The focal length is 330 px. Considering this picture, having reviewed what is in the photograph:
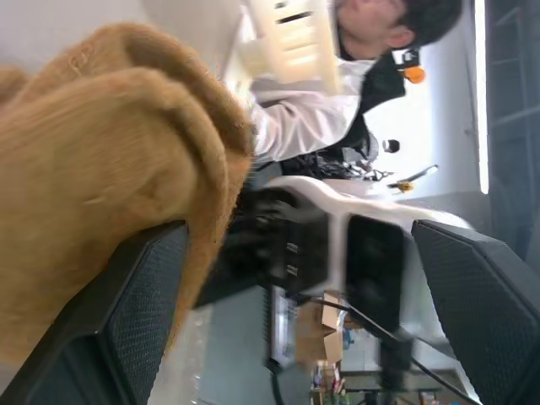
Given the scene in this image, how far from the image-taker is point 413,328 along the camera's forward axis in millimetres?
118

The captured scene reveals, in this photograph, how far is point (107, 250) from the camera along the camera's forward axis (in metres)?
0.088

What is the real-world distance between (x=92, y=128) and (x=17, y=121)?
0.043ft

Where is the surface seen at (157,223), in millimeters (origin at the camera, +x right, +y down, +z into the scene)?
(-31, 5, 92)

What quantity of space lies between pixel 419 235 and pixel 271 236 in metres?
0.066

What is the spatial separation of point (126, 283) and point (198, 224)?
0.133 ft

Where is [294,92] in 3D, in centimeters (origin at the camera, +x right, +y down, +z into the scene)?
(6.0, -27.9, 83.2)

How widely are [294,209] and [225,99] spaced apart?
71mm

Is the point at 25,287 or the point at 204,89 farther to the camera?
the point at 204,89

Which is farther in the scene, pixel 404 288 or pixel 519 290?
pixel 404 288

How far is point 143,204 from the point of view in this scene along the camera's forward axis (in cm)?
8.7

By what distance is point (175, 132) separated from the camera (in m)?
0.085

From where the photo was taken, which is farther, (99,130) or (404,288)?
(404,288)

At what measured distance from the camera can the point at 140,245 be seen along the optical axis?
7.2 cm

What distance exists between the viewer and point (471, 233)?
3.10 inches

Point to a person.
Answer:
[337, 93]

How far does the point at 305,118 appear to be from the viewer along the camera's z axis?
83.2 centimetres

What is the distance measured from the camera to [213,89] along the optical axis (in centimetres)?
9.9
